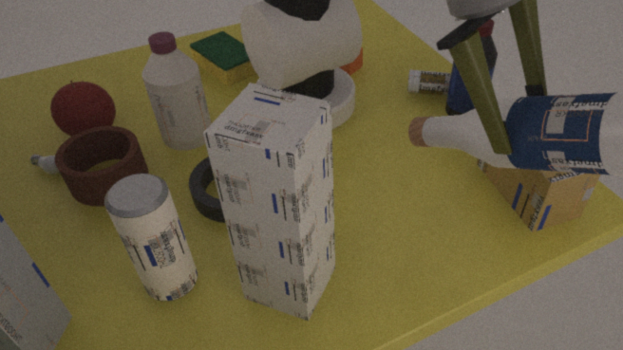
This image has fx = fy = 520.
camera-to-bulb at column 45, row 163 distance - 668 millimeters.
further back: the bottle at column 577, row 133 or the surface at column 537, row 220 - The surface at column 537, row 220.
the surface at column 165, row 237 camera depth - 474 millimeters.
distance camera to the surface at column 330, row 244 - 511 millimeters.
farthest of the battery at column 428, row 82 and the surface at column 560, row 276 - The surface at column 560, row 276.
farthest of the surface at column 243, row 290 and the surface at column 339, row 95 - The surface at column 339, row 95.
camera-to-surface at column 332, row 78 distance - 725 millimeters.
